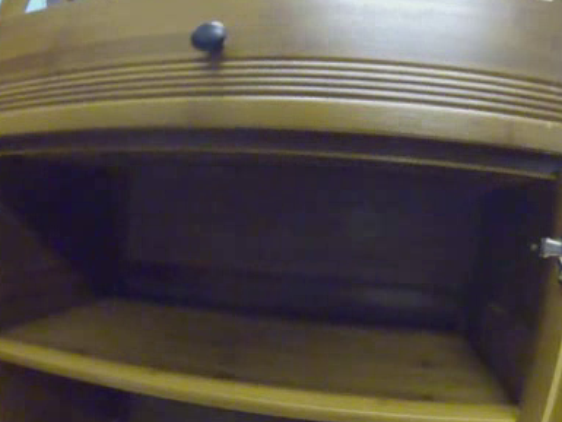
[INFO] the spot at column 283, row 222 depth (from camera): 58.5 centimetres
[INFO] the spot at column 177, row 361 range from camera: 37.1 centimetres
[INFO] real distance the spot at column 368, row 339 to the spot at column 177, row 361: 20.5 centimetres
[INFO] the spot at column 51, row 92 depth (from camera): 35.1 centimetres
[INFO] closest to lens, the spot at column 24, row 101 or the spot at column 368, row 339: The spot at column 24, row 101
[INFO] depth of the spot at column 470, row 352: 42.4 centimetres
